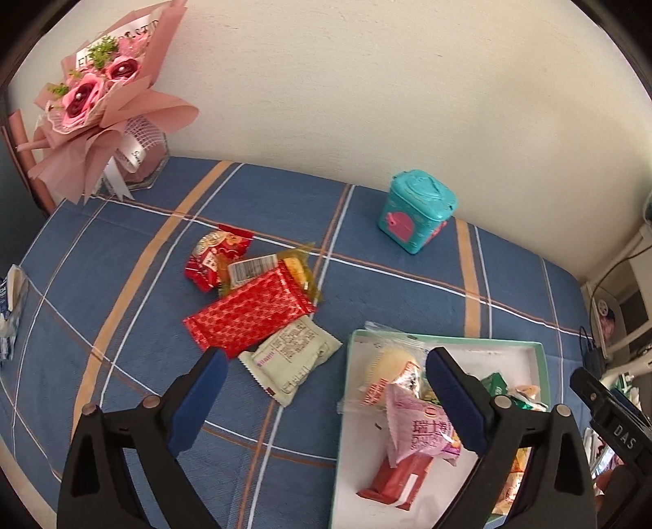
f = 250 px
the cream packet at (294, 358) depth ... 0.224 m.
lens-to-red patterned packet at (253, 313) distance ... 0.226 m.
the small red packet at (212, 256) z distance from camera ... 0.243 m.
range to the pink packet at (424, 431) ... 0.158 m.
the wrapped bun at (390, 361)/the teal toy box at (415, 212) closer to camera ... The wrapped bun.
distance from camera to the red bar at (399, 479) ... 0.161 m.
